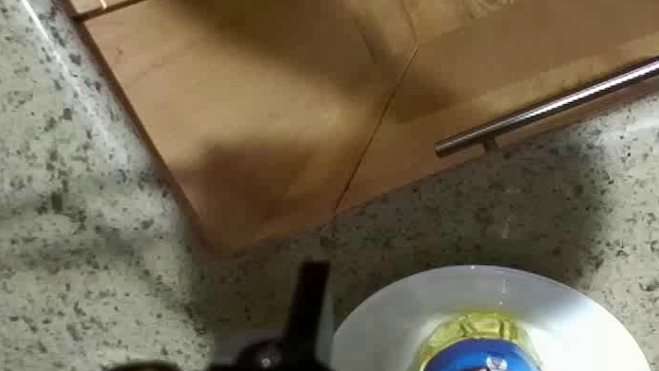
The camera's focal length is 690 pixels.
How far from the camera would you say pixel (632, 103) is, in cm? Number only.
37.5
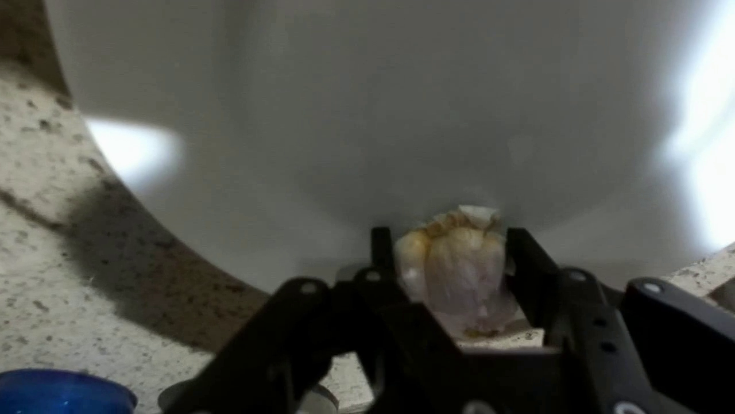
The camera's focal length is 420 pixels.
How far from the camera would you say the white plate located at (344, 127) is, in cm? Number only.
13.0
